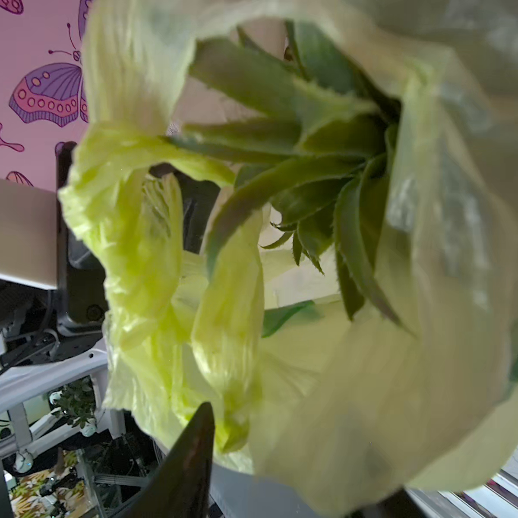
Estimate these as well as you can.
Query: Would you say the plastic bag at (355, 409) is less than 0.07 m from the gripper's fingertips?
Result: yes
